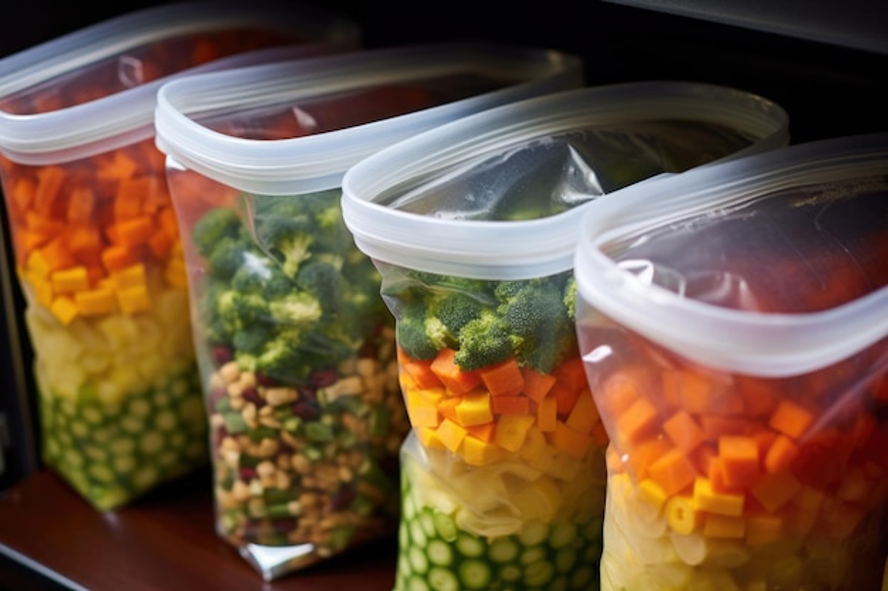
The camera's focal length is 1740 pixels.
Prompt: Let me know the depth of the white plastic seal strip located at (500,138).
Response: Roughly 66.9 cm from the viewpoint.

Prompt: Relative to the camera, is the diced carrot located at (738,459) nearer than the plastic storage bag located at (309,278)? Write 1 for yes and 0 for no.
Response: 1

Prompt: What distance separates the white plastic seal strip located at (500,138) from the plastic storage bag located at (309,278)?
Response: They're about 9.2 cm apart.

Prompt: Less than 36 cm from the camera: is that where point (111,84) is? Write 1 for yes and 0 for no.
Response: 0

